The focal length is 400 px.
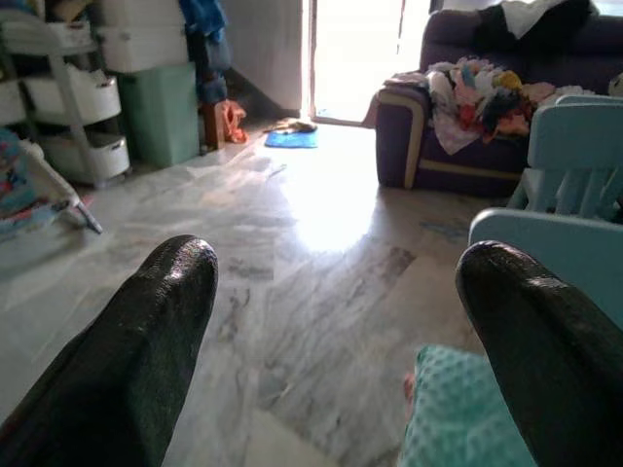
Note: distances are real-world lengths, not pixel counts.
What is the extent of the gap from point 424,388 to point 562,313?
547 mm

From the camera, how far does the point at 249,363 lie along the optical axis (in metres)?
1.141

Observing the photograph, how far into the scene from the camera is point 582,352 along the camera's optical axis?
0.063 metres

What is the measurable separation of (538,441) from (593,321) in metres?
0.025

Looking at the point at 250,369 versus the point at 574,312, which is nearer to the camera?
the point at 574,312

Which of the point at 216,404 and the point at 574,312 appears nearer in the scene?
the point at 574,312

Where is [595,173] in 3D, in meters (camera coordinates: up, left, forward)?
(0.187, -0.891, 1.263)

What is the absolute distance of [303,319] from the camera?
1.298m

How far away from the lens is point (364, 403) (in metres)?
1.038

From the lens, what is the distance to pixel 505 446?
18.62 inches

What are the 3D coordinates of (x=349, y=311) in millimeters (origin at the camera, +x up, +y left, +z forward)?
(-268, -113, 1334)

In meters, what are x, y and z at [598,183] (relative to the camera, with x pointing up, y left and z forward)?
(0.157, -0.907, 1.271)

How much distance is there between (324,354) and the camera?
46.30 inches

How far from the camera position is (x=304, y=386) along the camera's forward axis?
1078mm

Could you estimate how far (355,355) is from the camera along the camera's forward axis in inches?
46.26

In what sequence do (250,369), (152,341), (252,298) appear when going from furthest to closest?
(252,298)
(250,369)
(152,341)

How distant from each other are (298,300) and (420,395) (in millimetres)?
844

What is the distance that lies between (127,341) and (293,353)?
116.8 cm

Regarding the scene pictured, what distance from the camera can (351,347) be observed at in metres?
1.201

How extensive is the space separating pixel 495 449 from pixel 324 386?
658 mm

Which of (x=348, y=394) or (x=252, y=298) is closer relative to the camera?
(x=348, y=394)

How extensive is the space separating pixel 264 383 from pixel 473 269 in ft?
3.550

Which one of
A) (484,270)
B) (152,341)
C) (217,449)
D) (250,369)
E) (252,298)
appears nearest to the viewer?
(152,341)
